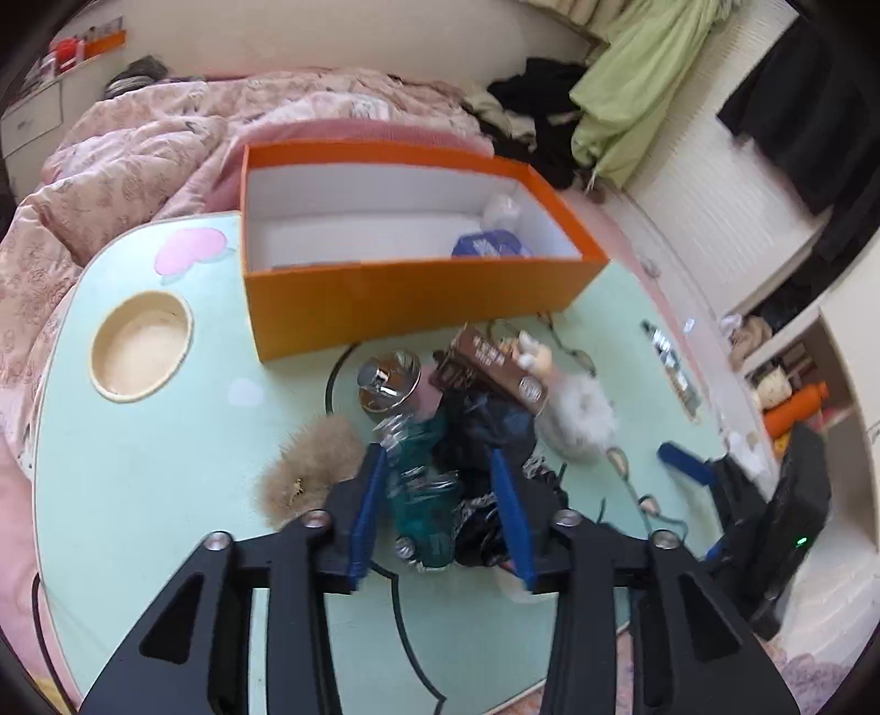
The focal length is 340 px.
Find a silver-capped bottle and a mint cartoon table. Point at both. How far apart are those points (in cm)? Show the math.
Silver-capped bottle: at (388, 380), depth ≈ 16.4 cm
Mint cartoon table: at (165, 495), depth ≈ 11.4 cm
Gap in the image plane ≈ 11.9 cm
Depth gap = 16.4 - 11.4 = 5.0 cm
Distance = √(gap in the image plane² + depth gap²) = √(11.9² + 5.0²) = 12.9 cm
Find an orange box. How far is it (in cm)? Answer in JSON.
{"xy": [413, 297], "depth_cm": 16.8}
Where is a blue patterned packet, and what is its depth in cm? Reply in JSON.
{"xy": [490, 245], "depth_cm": 24.6}
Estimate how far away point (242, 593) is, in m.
0.056
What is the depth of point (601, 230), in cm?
88.1
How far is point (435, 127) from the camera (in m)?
0.705
